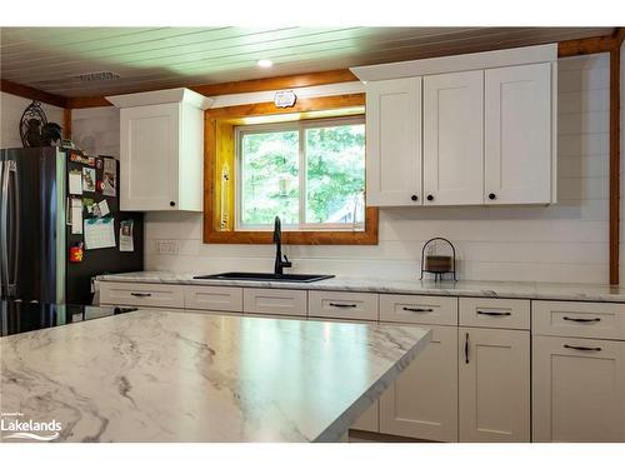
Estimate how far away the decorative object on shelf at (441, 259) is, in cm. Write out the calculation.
Edge pixels: (438, 236), (438, 281)
Real size ≈ 26.0 cm
Apparent size = 281 - 236 = 45 px
Focal length ≈ 510 px
Depth = focal length · real size / apparent size = 510 · 26.0 / 45 = 294.7 cm
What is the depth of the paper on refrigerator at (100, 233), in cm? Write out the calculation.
Edge pixels: (83, 234), (115, 234)
Real size ≈ 22.1 cm
Apparent size = 115 - 83 = 32 px
Depth = focal length · real size / apparent size = 510 · 22.1 / 32 = 352.2 cm
